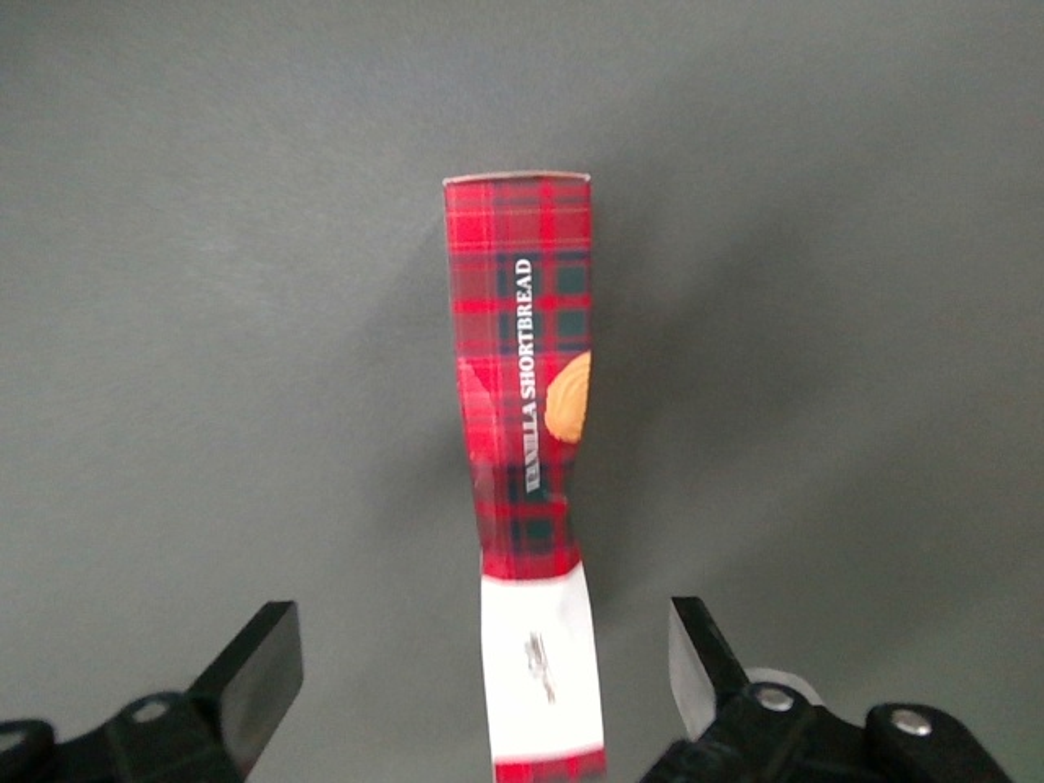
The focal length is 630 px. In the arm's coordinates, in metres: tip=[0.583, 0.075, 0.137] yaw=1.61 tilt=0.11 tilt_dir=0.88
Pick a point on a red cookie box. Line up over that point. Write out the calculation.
Red cookie box: pixel (532, 473)
Where the gripper would land: (477, 528)
Offset right in the picture ≈ 0.018 m
Offset up in the picture ≈ 0.020 m
Picture right, in the arm's axes = (cos(yaw), sin(yaw)) = (cos(1.61), sin(1.61)) = (-0.039, 0.999)
Picture up, in the arm's axes = (-sin(yaw), cos(yaw)) = (-0.999, -0.039)
Move = offset right * picture right + offset up * picture up = 0.018 * (-0.039, 0.999) + 0.020 * (-0.999, -0.039) = (-0.021, 0.017) m
Goal = tip + move = (0.583, 0.075) + (-0.021, 0.017) = (0.562, 0.092) m
Distance to move = sqrt((-0.021)^2 + 0.017^2) = 0.027 m
Lined up to begin with (within 0.02 m)? 0.027 >= 0.02, so no
